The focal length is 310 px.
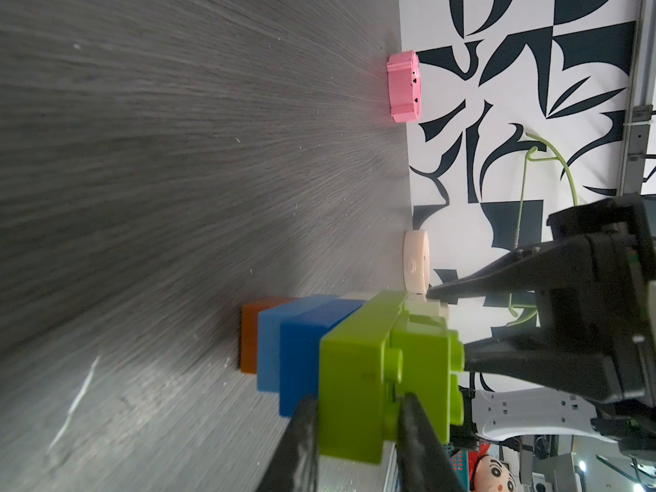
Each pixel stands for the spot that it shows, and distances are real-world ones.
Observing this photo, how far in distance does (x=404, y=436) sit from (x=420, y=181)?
2.376 feet

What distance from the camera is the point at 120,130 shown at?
10.5 cm

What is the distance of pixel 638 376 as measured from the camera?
0.124 m

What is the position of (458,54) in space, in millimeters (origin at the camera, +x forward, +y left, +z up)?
(634, -281, 387)

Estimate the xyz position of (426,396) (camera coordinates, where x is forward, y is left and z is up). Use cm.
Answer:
(9.2, -3.0, -4.2)

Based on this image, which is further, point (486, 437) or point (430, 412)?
point (486, 437)

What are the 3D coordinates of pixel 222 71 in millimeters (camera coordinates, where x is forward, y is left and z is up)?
(146, 48, 76)

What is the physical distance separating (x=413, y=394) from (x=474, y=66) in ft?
2.397

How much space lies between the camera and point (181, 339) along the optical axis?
127 mm

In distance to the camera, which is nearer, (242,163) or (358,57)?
(242,163)

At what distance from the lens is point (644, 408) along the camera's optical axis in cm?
13.2

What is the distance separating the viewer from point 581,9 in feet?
1.758

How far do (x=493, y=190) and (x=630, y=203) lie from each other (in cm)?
61.5

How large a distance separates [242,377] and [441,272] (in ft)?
2.355

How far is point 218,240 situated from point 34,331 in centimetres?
6.8

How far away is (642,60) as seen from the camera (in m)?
0.505

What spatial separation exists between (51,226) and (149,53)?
6.5cm

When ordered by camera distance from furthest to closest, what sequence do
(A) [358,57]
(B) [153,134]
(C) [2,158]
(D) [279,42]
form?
(A) [358,57] > (D) [279,42] > (B) [153,134] > (C) [2,158]

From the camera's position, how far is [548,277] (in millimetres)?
139

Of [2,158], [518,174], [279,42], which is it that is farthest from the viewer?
[518,174]

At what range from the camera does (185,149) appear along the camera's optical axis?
128mm

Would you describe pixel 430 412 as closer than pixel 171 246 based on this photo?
Yes

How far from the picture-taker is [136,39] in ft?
0.357
